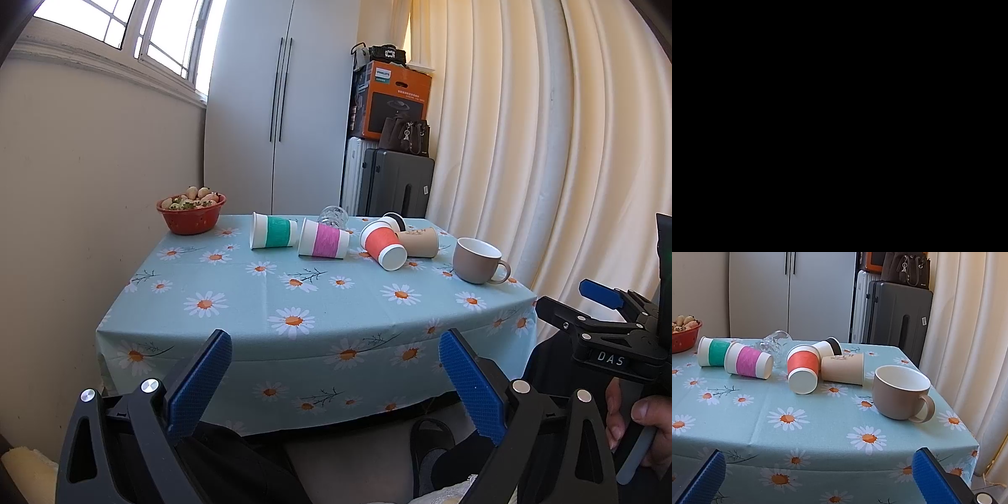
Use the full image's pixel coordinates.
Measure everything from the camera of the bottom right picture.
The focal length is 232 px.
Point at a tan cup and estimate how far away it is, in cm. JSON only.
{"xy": [843, 369], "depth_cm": 45.8}
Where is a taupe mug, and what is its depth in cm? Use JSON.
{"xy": [901, 392], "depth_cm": 33.7}
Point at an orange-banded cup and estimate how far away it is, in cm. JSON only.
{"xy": [803, 368], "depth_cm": 41.5}
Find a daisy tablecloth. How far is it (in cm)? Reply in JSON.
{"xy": [760, 416], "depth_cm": 36.6}
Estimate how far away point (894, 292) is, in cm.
119.3
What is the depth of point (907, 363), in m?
0.62
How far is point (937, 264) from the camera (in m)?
1.09
